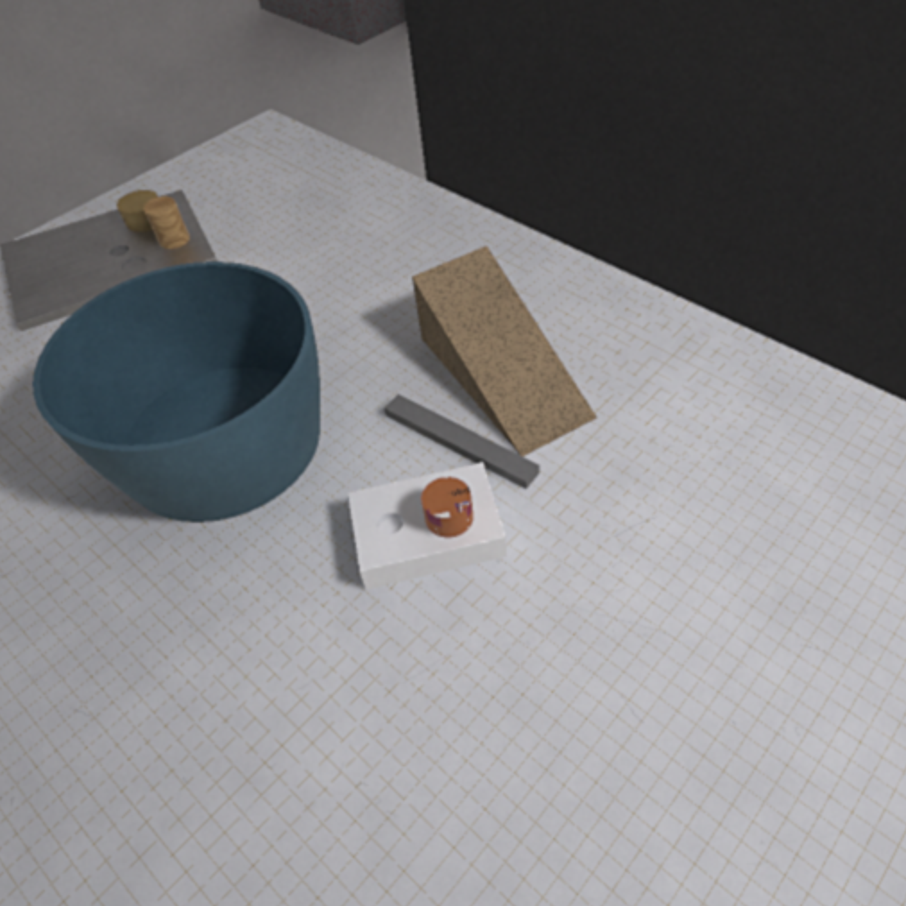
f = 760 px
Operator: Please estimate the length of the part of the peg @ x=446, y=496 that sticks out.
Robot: 21 millimetres
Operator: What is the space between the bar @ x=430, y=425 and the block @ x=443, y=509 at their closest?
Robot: 10 millimetres
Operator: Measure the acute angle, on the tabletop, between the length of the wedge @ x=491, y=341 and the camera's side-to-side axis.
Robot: 60 degrees
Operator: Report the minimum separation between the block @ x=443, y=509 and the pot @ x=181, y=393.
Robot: 43 millimetres
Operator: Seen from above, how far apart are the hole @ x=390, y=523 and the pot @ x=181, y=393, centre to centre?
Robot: 153 millimetres
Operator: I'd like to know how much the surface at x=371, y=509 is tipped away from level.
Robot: 1 degree
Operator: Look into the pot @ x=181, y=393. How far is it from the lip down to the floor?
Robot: 82 millimetres
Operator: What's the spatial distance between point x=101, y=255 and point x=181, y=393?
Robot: 205 millimetres
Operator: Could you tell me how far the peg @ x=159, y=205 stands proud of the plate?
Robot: 34 millimetres
